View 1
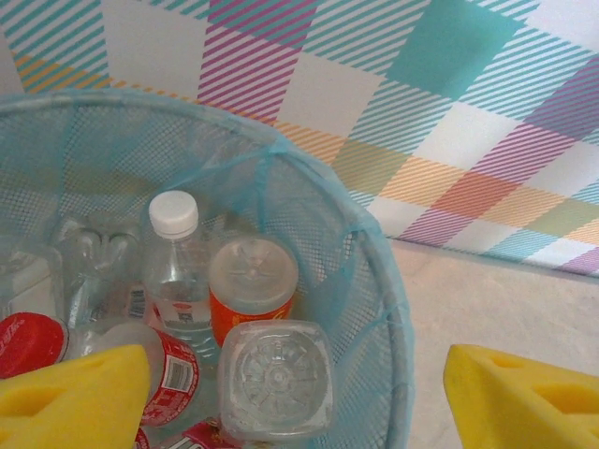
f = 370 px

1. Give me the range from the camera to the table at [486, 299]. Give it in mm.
597 millimeters
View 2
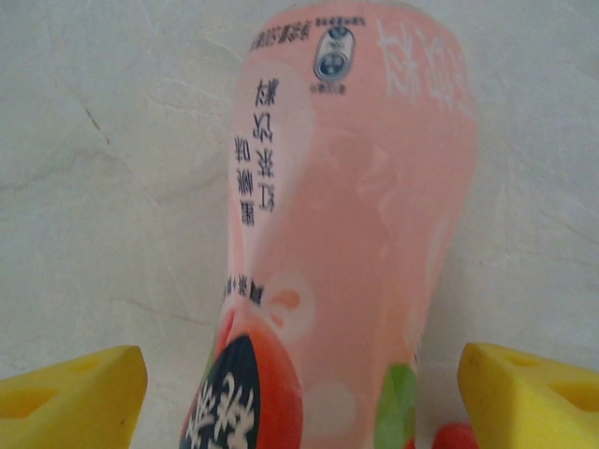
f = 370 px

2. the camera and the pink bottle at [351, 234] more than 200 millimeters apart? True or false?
False
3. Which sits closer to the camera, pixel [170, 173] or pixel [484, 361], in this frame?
Pixel [484, 361]
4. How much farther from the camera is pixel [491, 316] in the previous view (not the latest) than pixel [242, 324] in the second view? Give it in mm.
494 millimeters
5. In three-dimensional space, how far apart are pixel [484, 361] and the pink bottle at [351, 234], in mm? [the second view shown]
42 millimeters
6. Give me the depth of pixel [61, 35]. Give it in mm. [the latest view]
145 millimeters
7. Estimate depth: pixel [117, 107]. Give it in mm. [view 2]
144 millimeters
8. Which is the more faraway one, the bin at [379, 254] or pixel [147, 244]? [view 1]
Pixel [147, 244]
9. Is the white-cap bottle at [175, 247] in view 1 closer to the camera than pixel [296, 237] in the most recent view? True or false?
False
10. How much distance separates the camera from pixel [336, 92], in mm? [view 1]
381 millimeters
